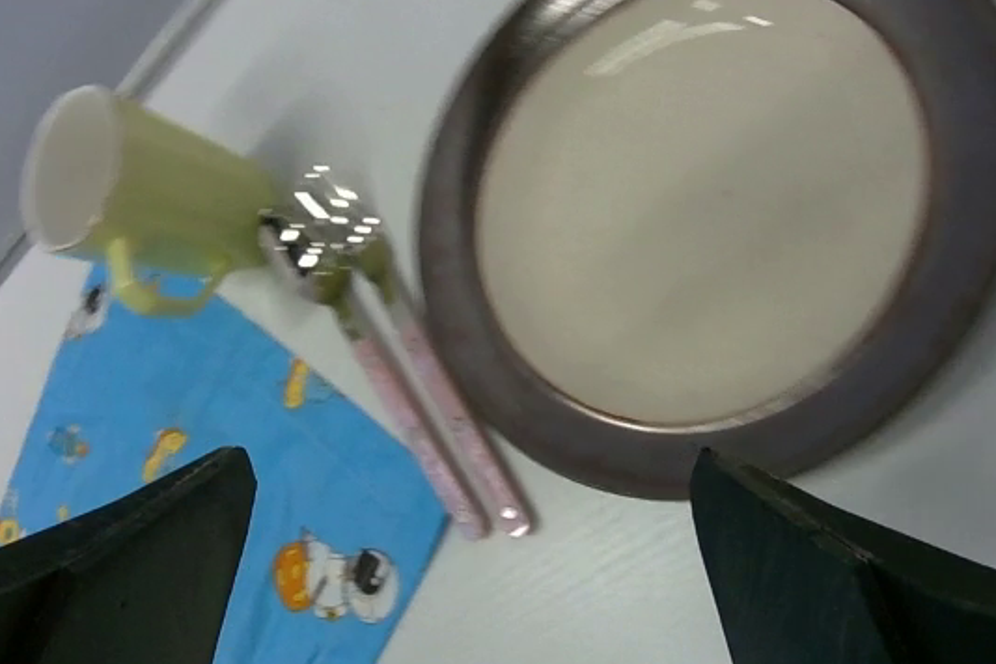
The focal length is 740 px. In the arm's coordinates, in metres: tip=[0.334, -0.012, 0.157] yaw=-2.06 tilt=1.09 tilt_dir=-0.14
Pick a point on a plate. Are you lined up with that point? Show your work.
Plate: pixel (698, 196)
Spot straight below the gripper: (702, 460)
Error right in the picture ≈ 0.004 m
Error up in the picture ≈ 0.104 m
Picture right, in the arm's axes = (cos(yaw), sin(yaw)) = (cos(-2.06), sin(-2.06)) = (-0.470, -0.883)
Picture up, in the arm's axes = (-sin(yaw), cos(yaw)) = (0.883, -0.470)
Move = error right × picture right + error up × picture up = 0.004 × (-0.470, -0.883) + 0.104 × (0.883, -0.470) = (0.090, -0.052) m
Target = tip + move = (0.334, -0.012) + (0.090, -0.052) = (0.424, -0.064) m
Length of the move = √(0.090² + (-0.052)²) = 0.104 m
Lined up (within 0.02 m)? 0.104 ≥ 0.02, so no
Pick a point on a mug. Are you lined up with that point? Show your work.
Mug: pixel (159, 196)
Spot straight below the gripper: (702, 460)
Error right in the picture ≈ -0.226 m
Error up in the picture ≈ 0.126 m
Picture right, in the arm's axes = (cos(yaw), sin(yaw)) = (cos(-2.06), sin(-2.06)) = (-0.470, -0.883)
Picture up, in the arm's axes = (-sin(yaw), cos(yaw)) = (0.883, -0.470)
Move = error right × picture right + error up × picture up = -0.226 × (-0.470, -0.883) + 0.126 × (0.883, -0.470) = (0.217, 0.140) m
Target = tip + move = (0.334, -0.012) + (0.217, 0.140) = (0.551, 0.128) m
Length of the move = √(0.217² + 0.140²) = 0.258 m
Lined up (within 0.02 m)? 0.258 ≥ 0.02, so no
